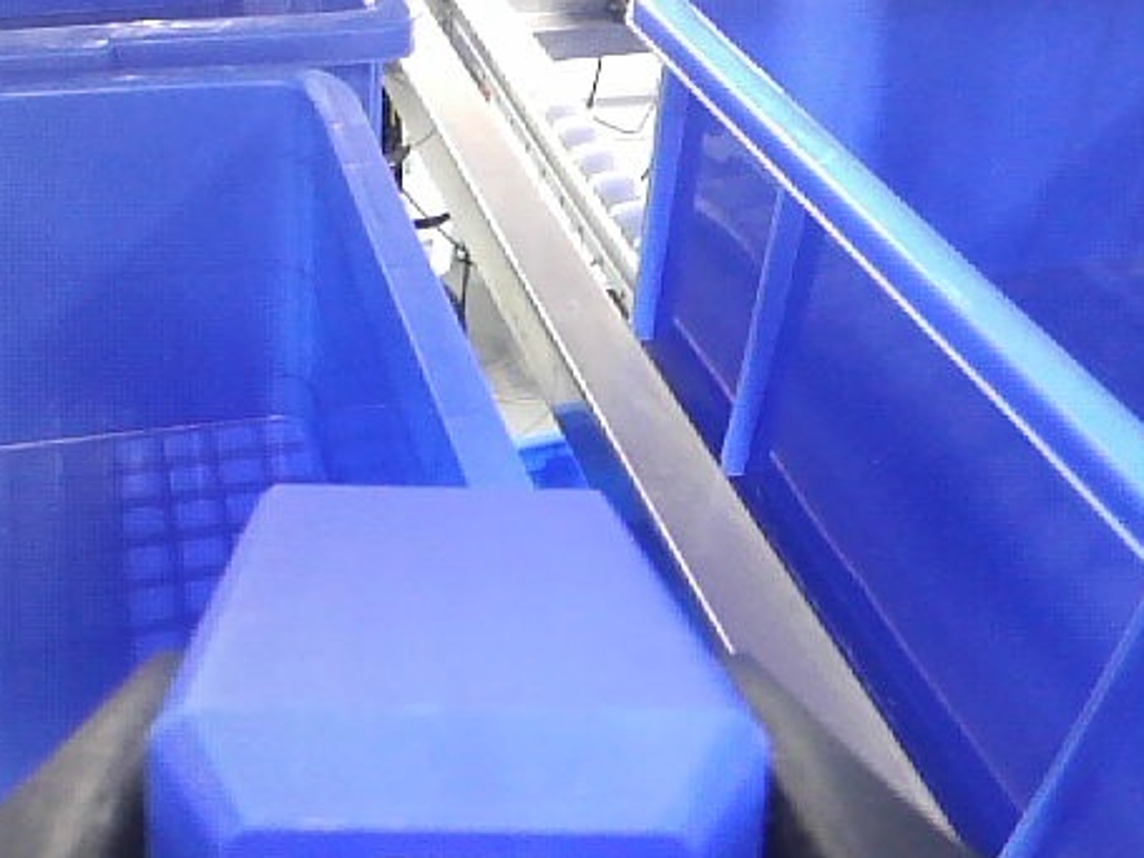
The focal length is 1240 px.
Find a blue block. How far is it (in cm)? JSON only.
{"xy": [461, 768], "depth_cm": 8.3}
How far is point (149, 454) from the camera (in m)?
0.53
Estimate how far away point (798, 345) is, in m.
0.47
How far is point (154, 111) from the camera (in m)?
0.45
